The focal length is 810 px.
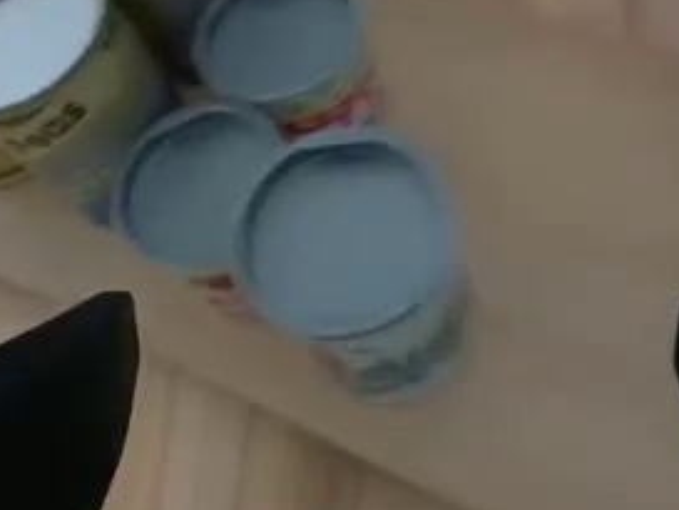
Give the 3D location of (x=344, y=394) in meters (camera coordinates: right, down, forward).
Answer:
(0.002, 0.049, 0.292)

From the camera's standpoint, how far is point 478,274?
29.7 cm

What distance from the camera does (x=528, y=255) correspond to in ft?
0.967

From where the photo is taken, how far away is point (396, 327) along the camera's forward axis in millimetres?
217

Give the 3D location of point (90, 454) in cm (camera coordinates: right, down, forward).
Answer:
(-2.8, 2.2, 9.2)

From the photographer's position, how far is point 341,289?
22.0cm

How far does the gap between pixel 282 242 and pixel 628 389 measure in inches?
5.02

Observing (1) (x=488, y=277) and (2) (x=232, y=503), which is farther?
(2) (x=232, y=503)

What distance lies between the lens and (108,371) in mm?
95

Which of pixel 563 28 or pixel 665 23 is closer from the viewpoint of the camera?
pixel 563 28

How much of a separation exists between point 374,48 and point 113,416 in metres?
0.276

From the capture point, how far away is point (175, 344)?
316mm

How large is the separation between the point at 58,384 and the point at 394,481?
252 mm

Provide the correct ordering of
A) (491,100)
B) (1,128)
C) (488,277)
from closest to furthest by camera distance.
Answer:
(1,128), (488,277), (491,100)

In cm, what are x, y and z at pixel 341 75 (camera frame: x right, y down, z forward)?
(0.1, -6.4, 28.4)

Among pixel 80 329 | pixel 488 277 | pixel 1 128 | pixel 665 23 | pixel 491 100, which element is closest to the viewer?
pixel 80 329

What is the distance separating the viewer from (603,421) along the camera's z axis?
0.267 m

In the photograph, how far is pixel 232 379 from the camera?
304mm

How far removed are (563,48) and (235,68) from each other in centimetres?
13.5

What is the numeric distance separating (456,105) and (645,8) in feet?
0.400

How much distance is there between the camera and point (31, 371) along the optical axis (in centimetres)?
8.1

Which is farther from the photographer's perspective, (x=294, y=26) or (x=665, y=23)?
(x=665, y=23)

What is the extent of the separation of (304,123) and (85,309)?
0.203m
